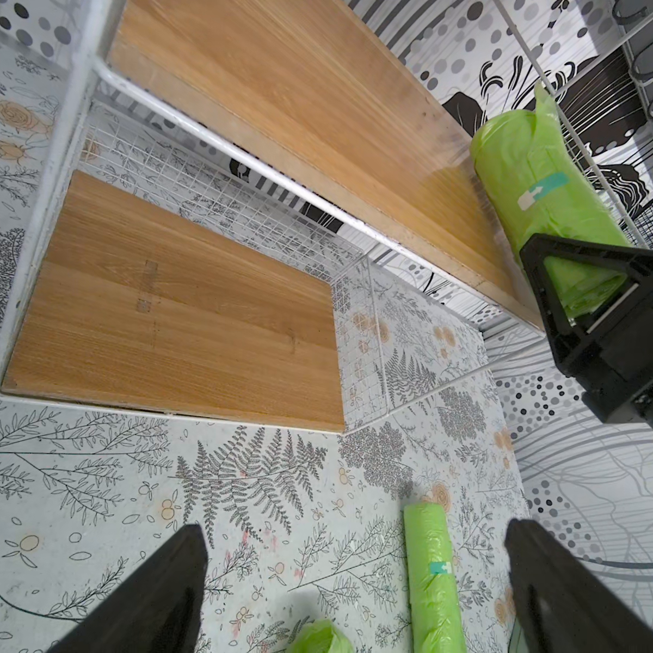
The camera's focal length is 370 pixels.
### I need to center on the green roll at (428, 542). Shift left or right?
right

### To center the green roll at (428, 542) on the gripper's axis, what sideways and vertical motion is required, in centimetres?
8.4 right / 29.4 down

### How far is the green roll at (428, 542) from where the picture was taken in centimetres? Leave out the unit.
40.8

